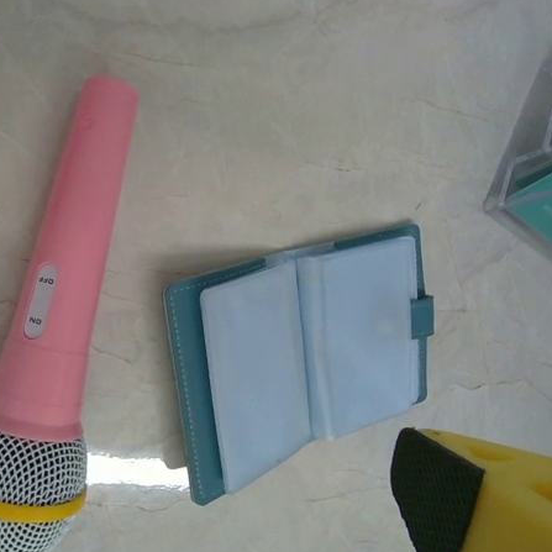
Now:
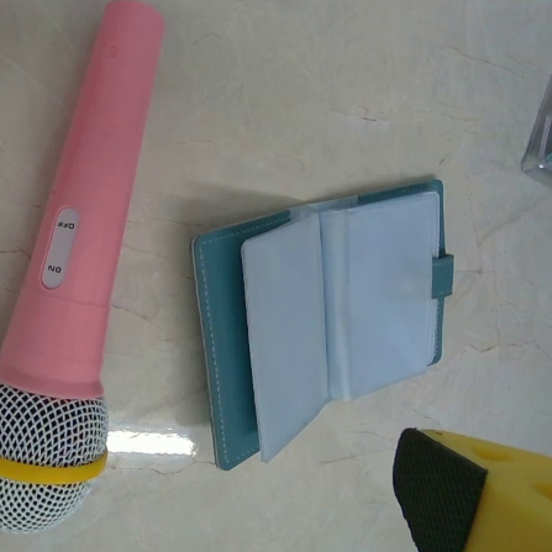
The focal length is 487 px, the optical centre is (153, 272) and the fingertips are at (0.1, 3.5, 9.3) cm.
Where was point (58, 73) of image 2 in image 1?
[43, 140]
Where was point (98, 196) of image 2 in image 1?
[76, 254]
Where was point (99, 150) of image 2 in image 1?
[77, 211]
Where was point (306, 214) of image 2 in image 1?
[283, 260]
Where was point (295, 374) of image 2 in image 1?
[273, 415]
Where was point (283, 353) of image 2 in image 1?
[259, 394]
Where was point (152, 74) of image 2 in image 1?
[126, 142]
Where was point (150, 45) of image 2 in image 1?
[123, 116]
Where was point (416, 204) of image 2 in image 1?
[391, 249]
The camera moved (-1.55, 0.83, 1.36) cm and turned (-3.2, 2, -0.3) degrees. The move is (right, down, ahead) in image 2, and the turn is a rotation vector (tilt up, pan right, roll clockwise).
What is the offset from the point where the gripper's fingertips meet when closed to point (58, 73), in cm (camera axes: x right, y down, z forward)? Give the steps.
In image 1: (43, 140)
Lens distortion: small
Corrected for the turn = (43, 140) rotated by (3.2, -2, 0.3) degrees = (24, 108)
Parallax in y = 108 - 73 = 35 px
Pixels from centre = 108 - 272 = -164 px
Depth = (focal length * move down - pixels from centre * move ahead) / parallax = (487 * 0.83 - (-164) * 1.36) / 35 = (404.21 - (-223.04)) / 35 = 627.25 / 35 = 17.9 cm
Right of the camera = (x - centre x) * depth / focal length = (58 - 153) * 17.9 / 487 = -3.5 cm
Down from the camera = (y - centre y) * depth / focal length = (73 - 272) * 17.9 / 487 = -7.3 cm
Offset = (right, down, depth) - fingertips = (-3.5, -7.3, 17.9) - (0.1, 3.5, 9.3) = (-3.6, -10.8, 8.6) cm
Would closing now pinch that exact spot? no
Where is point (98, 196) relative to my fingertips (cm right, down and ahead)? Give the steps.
In image 1: (76, 254)
Lens distortion: small
Corrected for the turn = (76, 254) rotated by (3.2, -2, 0.3) degrees = (58, 226)
Parallax in x = 58 - 98 = -40 px
Pixels from centre = 58 - 153 = -95 px
Depth = (focal length * move right - pixels from centre * move ahead) / parallax = (487 * (-1.55) - (-95) * 1.36) / (-40) = (-754.85 - (-129.2)) / (-40) = -625.65 / (-40) = 15.6 cm
Right of the camera = (x - centre x) * depth / focal length = (98 - 153) * 15.6 / 487 = -1.8 cm
Down from the camera = (y - centre y) * depth / focal length = (196 - 272) * 15.6 / 487 = -2.4 cm
Offset = (right, down, depth) - fingertips = (-1.8, -2.4, 15.6) - (0.1, 3.5, 9.3) = (-1.9, -5.9, 6.3) cm
Would closing now pinch that exact spot? no
